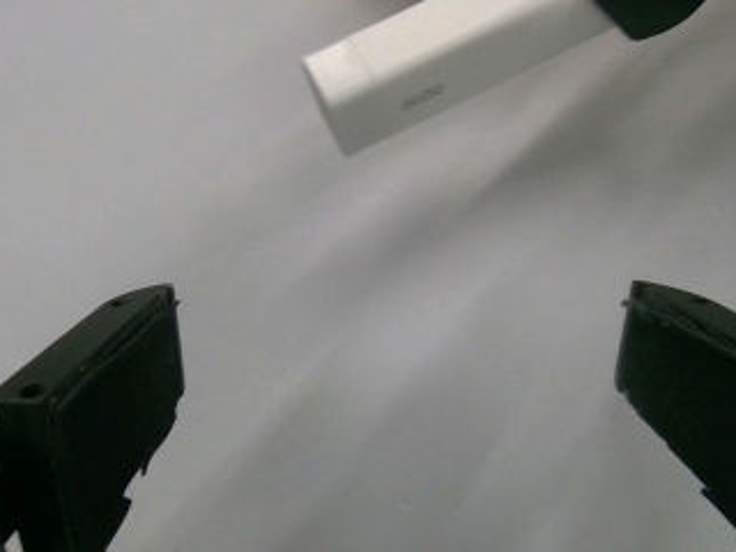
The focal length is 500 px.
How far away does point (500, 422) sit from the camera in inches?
5.00

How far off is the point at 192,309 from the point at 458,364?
80 millimetres

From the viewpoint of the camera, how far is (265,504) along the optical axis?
120mm

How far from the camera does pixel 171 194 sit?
6.79 inches

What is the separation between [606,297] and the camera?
0.143 metres

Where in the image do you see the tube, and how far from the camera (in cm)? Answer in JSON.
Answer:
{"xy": [447, 63], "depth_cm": 10.9}

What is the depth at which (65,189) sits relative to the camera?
0.177m

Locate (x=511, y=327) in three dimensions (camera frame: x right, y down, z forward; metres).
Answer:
(0.040, 0.014, 0.140)

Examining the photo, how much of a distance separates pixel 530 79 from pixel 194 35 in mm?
147

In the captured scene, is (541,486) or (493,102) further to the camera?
(493,102)

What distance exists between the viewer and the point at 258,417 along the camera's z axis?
13.1 cm

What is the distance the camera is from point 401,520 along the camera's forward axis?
11.7cm

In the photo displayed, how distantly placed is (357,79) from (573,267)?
3.37 inches

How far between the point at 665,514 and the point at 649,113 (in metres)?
0.132

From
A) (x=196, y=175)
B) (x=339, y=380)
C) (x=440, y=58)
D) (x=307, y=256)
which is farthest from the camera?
(x=196, y=175)

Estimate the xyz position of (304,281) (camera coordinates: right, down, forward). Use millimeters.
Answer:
(-19, 2, 152)

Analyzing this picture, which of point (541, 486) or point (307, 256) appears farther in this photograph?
point (307, 256)

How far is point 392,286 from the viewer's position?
0.489 ft
